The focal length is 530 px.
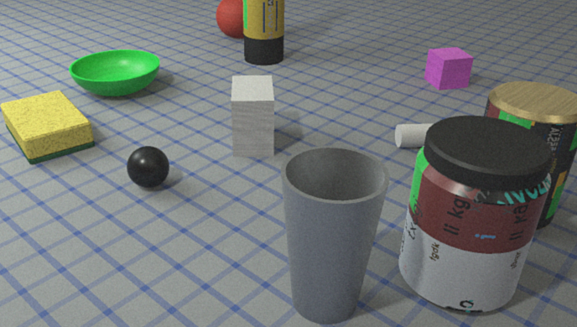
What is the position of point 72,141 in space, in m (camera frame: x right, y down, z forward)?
(-0.227, -0.023, 0.547)

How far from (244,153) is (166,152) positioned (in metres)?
0.084

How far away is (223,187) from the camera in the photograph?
0.505 m

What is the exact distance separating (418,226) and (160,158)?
0.800ft

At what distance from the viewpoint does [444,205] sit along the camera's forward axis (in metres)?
0.339

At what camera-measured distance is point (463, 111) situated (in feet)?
2.163

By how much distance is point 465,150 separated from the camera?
1.104ft

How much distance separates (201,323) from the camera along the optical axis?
0.362 m

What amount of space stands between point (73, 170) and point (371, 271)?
312 millimetres

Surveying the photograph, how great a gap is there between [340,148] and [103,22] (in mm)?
752

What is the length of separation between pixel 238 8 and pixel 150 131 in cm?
32.8

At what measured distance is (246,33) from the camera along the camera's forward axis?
769 mm

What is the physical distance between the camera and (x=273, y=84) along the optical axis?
72.3cm

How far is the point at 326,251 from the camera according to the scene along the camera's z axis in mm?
323

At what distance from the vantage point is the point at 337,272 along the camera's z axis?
334mm

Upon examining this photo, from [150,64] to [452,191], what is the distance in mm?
510

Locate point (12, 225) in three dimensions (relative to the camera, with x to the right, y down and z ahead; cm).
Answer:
(-23.9, 5.3, 44.8)

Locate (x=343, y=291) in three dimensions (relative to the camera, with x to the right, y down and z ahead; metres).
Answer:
(0.036, 0.083, 0.347)
